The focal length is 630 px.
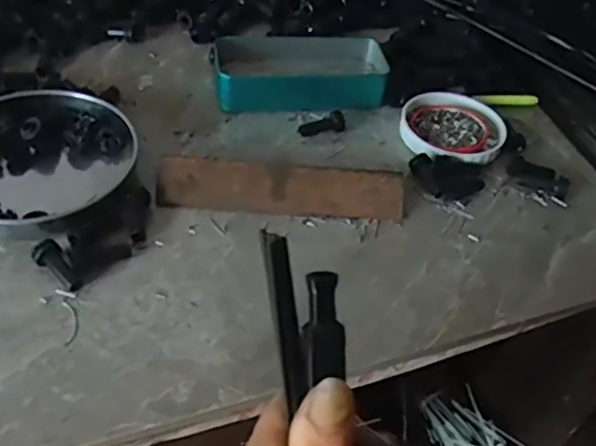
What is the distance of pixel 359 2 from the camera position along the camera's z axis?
0.679m

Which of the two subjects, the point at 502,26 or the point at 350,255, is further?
the point at 502,26

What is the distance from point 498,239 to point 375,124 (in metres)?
0.155

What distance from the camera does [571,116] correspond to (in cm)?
59.5

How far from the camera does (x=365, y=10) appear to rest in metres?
0.681

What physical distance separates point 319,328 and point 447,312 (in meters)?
0.189

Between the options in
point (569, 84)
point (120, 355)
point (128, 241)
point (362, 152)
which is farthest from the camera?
point (569, 84)

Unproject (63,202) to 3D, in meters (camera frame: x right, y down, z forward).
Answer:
(-0.170, -0.015, 0.454)

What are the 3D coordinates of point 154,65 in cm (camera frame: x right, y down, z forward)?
(-13.5, -14.8, 59.1)

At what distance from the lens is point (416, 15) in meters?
0.684

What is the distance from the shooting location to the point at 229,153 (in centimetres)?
51.2

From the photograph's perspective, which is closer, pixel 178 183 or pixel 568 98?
pixel 178 183

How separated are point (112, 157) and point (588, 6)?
0.475m

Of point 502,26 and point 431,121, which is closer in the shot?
point 431,121

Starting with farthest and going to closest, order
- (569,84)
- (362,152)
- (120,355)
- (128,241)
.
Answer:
(569,84), (362,152), (128,241), (120,355)

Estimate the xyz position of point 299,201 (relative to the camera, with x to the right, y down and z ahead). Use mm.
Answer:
(1, -16, 468)

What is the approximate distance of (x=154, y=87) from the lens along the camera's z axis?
566 millimetres

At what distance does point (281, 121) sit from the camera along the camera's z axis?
0.550 meters

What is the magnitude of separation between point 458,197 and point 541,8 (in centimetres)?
27.6

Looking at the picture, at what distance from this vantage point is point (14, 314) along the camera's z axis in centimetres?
38.5

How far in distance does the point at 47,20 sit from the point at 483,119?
42.3cm

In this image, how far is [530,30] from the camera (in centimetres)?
62.9

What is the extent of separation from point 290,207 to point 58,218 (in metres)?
0.163
